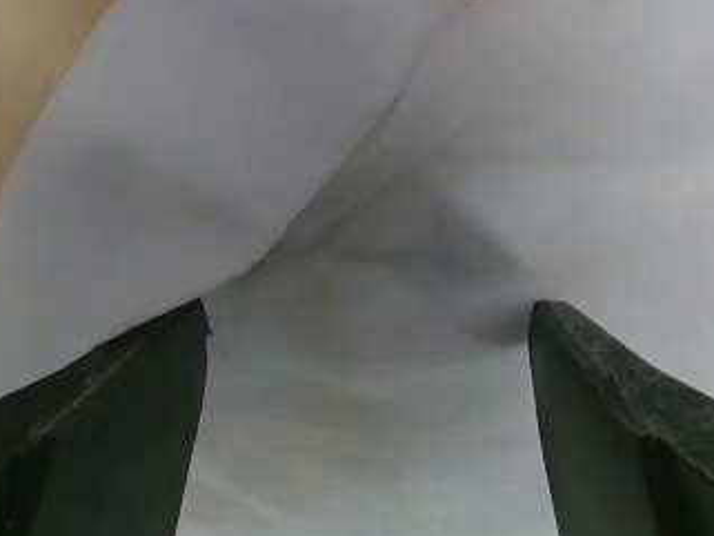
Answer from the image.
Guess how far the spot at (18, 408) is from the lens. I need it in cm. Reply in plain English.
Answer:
The spot at (18, 408) is at a depth of 9.8 cm.
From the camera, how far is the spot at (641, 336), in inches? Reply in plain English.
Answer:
The spot at (641, 336) is at a depth of 6.2 in.
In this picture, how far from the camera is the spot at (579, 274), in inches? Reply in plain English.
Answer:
From where the picture was taken, the spot at (579, 274) is about 5.9 in away.
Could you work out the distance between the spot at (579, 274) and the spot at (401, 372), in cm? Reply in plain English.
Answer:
The distance separating the spot at (579, 274) and the spot at (401, 372) is roughly 3.6 cm.
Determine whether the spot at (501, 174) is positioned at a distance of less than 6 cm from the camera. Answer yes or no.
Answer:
no
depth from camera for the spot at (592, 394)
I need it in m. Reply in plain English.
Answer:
The spot at (592, 394) sits 0.105 m from the camera.
